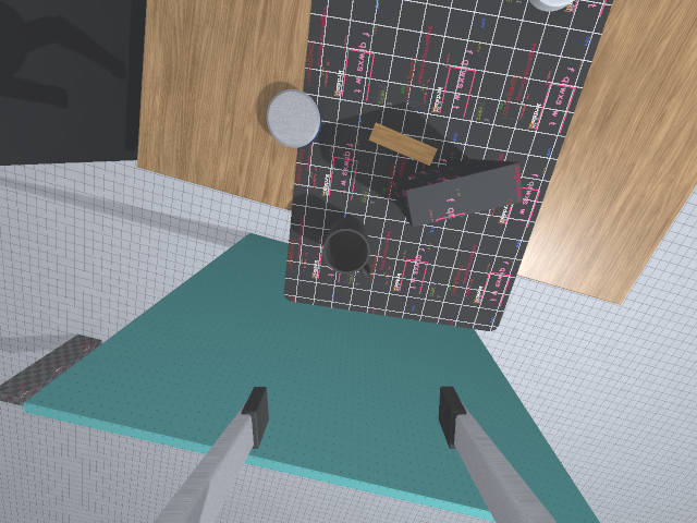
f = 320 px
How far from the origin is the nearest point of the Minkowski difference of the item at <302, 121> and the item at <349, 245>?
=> 0.136 meters
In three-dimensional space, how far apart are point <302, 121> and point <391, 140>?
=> 0.149 meters
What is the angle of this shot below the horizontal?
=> 71 deg
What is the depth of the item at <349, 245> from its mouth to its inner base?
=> 0.094 meters
